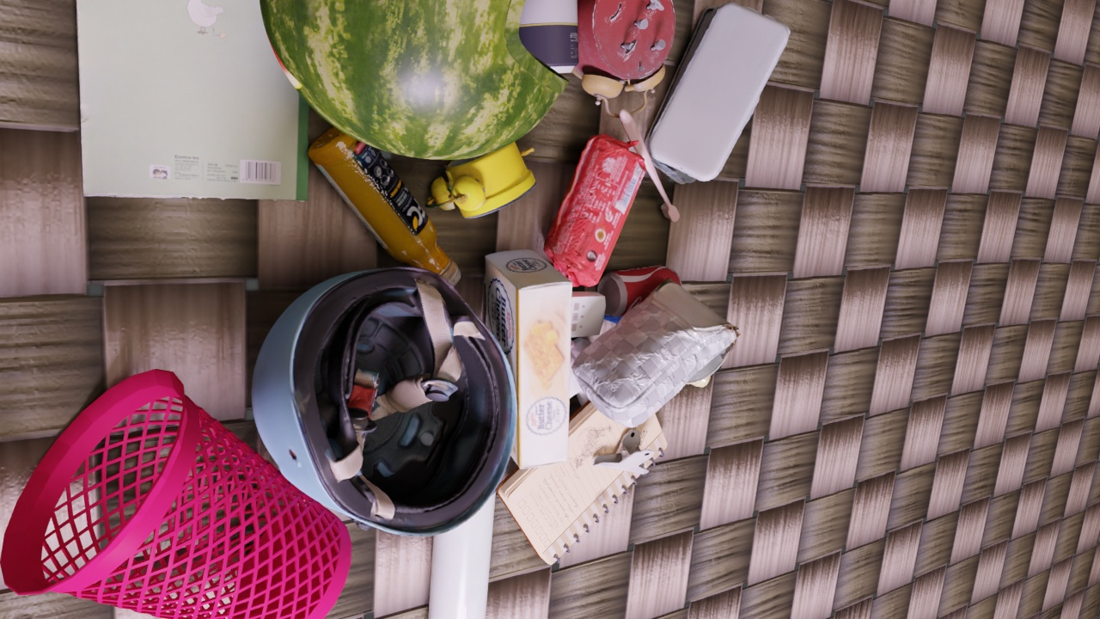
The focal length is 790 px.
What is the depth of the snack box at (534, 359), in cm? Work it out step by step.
Edges: (527, 250), (530, 468)
Real size: about 22.8 cm
Size in the image = sqrt((530 - 527)^2 + (468 - 250)^2) = 218 px
Depth = focal length * real size / size in the image = 790 * 22.8 / 218 = 82.6 cm
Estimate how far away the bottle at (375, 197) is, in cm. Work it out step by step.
Edges: (326, 131), (453, 285)
Real size: about 19.1 cm
Size in the image = sqrt((453 - 326)^2 + (285 - 131)^2) = 200 px
Depth = focal length * real size / size in the image = 790 * 19.1 / 200 = 75.4 cm
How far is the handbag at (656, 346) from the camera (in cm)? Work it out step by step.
Edges: (595, 407), (709, 307)
Real size: about 17.2 cm
Size in the image = sqrt((709 - 595)^2 + (407 - 307)^2) = 152 px
Depth = focal length * real size / size in the image = 790 * 17.2 / 152 = 89.4 cm
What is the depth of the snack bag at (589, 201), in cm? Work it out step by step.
Edges: (632, 143), (572, 285)
Real size: about 17.0 cm
Size in the image = sqrt((632 - 572)^2 + (285 - 143)^2) = 154 px
Depth = focal length * real size / size in the image = 790 * 17.0 / 154 = 87.2 cm
